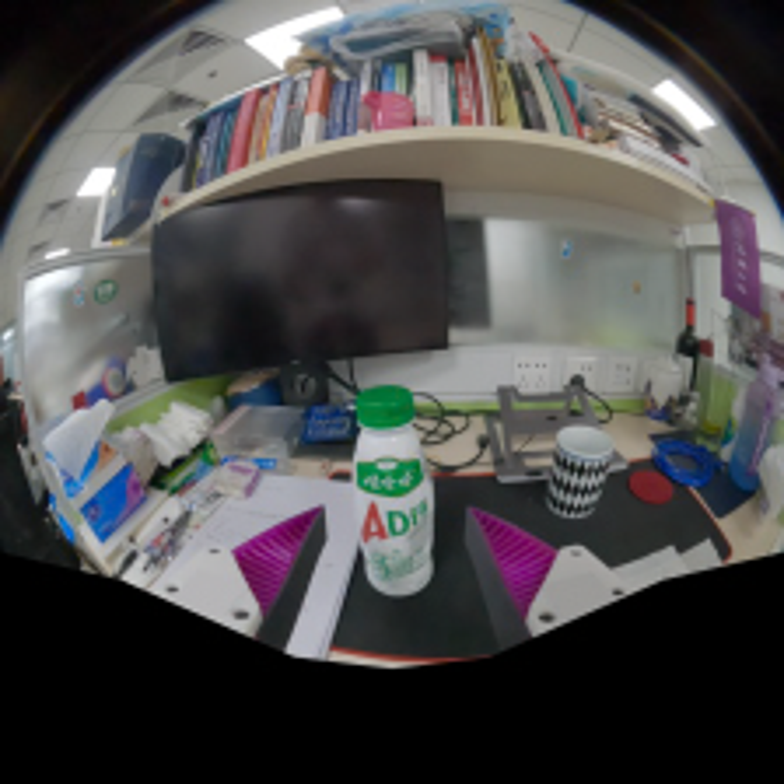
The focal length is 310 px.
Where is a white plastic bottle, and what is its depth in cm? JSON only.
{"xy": [390, 516], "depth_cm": 20.4}
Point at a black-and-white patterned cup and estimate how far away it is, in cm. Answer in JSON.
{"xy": [582, 477], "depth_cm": 28.9}
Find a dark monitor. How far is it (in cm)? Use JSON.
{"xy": [309, 281], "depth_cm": 48.1}
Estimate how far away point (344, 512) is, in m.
0.363
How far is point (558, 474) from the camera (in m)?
0.317
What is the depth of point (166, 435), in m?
0.415
